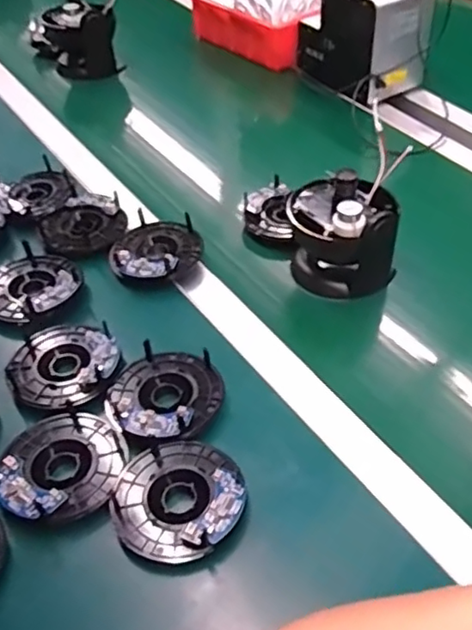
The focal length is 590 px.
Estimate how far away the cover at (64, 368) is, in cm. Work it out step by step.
Edges: (5, 367), (120, 367)
Real span ≈ 10.7 cm
Apparent span = 120 − 5 = 115 px
Distance from the camera = focal length × real span / apparent span = 590 × 10.7 / 115 = 54.9 cm
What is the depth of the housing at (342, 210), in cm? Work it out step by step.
Edges: (374, 98), (346, 300)
Real span ≈ 22.4 cm
Apparent span = √((374 − 346)² + (300 − 98)²) = 204 px
Distance from the camera = focal length × real span / apparent span = 590 × 22.4 / 204 = 64.8 cm
